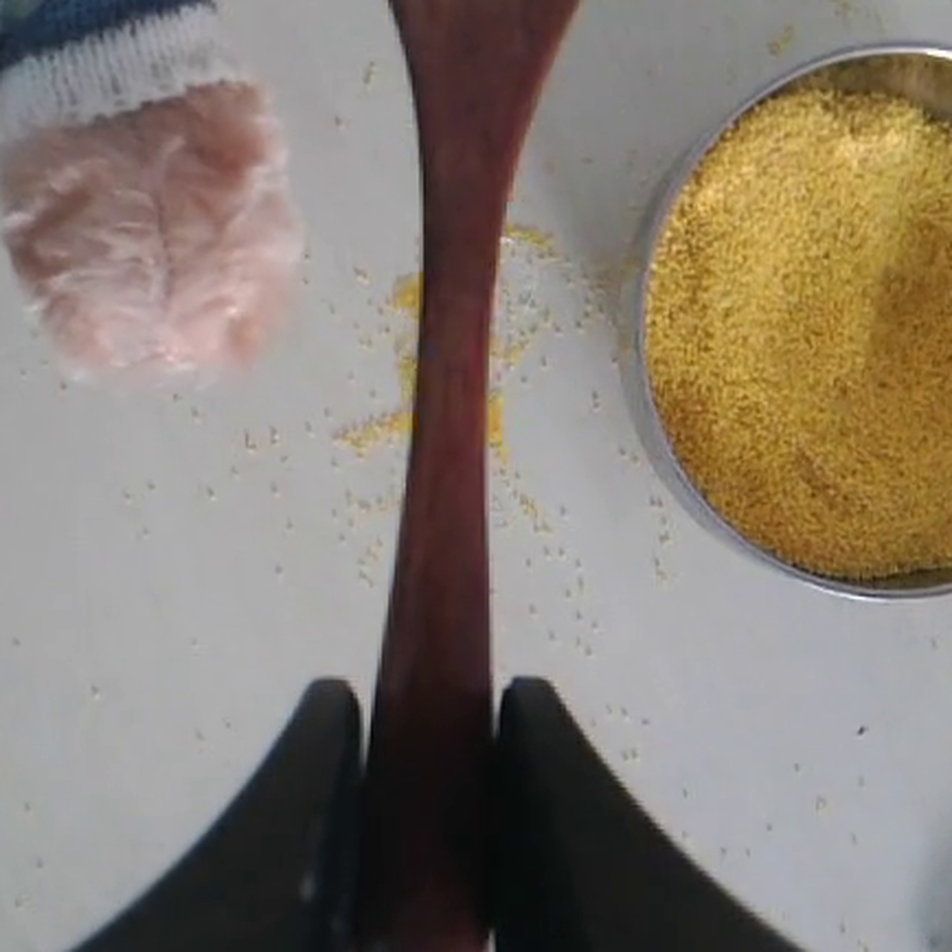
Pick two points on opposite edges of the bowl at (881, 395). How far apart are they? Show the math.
Actual span ≈ 14.1 cm
Opposite edges: (881, 47), (881, 597)
Apparent span = 597 - 47 = 550 px
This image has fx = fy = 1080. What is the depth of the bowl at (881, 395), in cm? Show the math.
Depth = focal length * actual span / apparent span = 1080 * 14.1 / 550 = 27.7 cm
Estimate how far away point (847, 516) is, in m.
0.293
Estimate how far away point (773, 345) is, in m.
0.299
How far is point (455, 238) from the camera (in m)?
0.110
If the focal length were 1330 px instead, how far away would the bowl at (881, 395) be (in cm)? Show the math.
Depth = focal length * actual span / apparent span = 1330 * 14.1 / 550 = 34.1 cm
